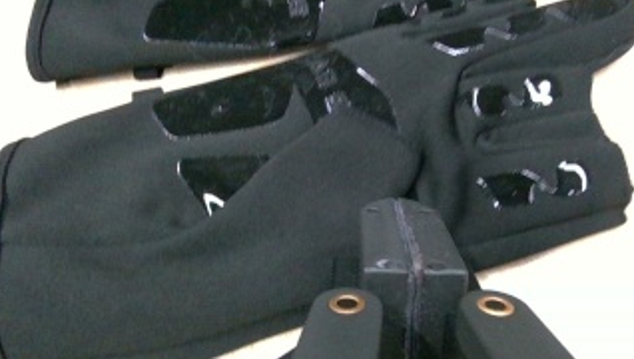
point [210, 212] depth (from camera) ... 13.1 cm
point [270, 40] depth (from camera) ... 17.1 cm
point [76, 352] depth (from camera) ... 12.6 cm
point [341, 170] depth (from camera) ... 13.1 cm
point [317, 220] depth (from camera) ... 12.5 cm
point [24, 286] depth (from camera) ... 13.2 cm
